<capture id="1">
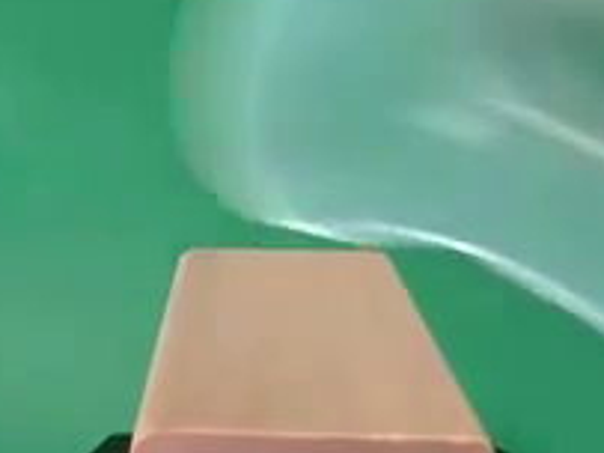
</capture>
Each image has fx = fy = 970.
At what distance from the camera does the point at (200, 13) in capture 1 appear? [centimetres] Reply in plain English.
The distance between the camera and the point at (200, 13) in capture 1 comes out to 24.5 centimeters.
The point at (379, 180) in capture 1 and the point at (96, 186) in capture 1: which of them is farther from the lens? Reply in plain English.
For the point at (379, 180) in capture 1 versus the point at (96, 186) in capture 1, the deeper object is the point at (96, 186) in capture 1.
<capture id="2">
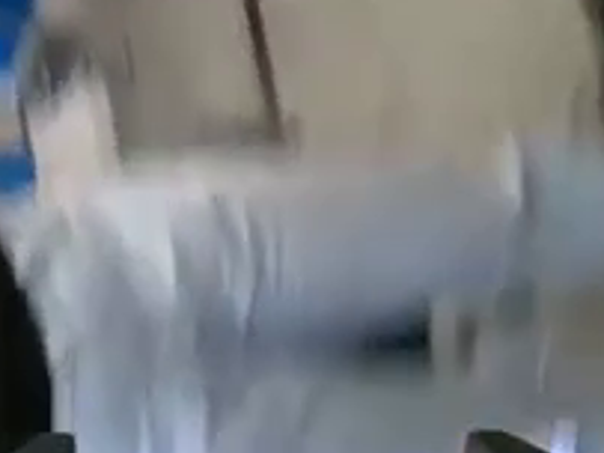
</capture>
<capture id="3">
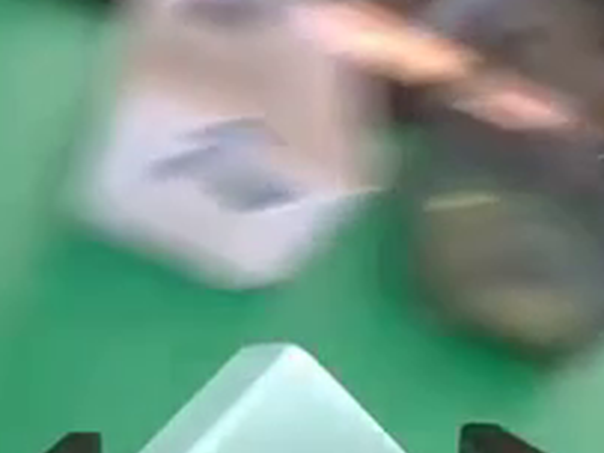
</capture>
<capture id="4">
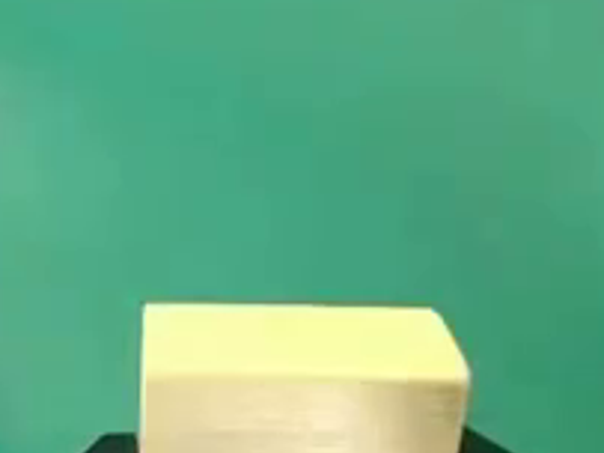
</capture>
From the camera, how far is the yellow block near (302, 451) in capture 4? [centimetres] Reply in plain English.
The camera is separated from the yellow block near (302, 451) in capture 4 by 8.8 centimeters.
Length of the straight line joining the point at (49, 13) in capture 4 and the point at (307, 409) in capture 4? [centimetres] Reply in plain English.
In the real scene, the point at (49, 13) in capture 4 and the point at (307, 409) in capture 4 are separated by 21.8 centimeters, point to point.
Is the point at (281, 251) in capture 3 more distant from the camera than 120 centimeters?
no
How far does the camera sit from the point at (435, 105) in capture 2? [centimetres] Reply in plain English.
In camera coordinates, the point at (435, 105) in capture 2 has a depth of 157.8 centimeters.
